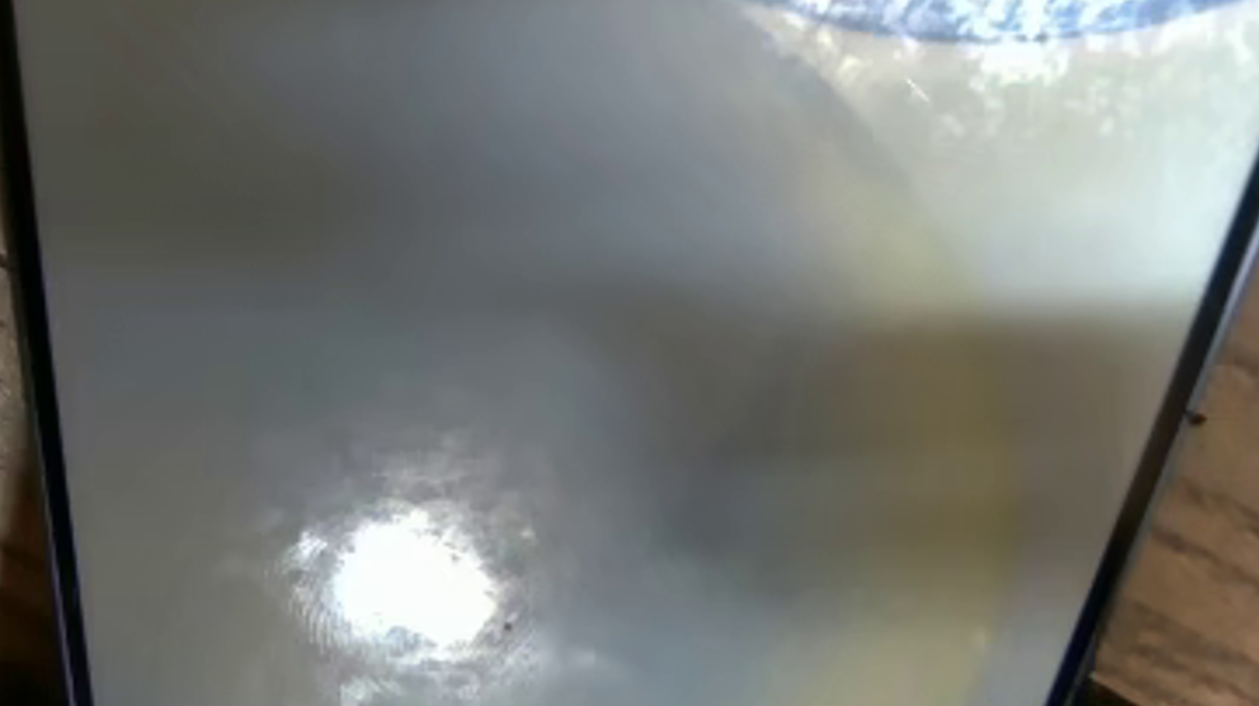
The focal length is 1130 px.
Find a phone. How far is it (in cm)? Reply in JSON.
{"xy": [610, 328], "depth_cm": 7.9}
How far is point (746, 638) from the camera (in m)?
0.090
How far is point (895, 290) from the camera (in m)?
0.078
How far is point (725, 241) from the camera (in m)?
0.076
